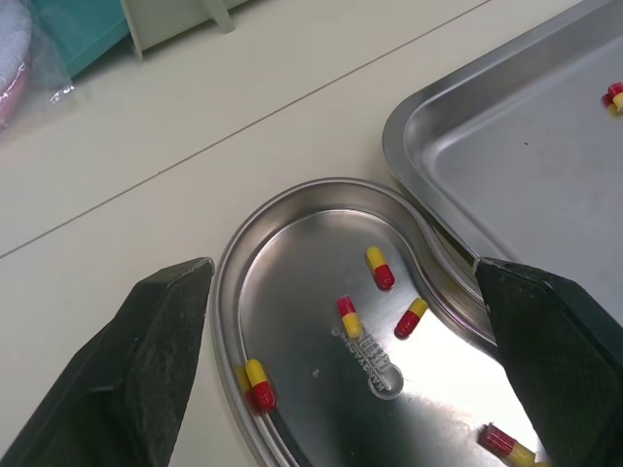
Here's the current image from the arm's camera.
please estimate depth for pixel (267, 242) 20.6 cm from the camera.
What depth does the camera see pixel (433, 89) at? Estimated at 21.9 cm.
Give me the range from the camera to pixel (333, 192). It's about 20.3 cm away.
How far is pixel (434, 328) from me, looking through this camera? Approximately 17.6 cm.
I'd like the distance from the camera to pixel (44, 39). Somewhere near 32.3 cm.
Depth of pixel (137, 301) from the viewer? The camera is 7.0 cm from pixel (137, 301).
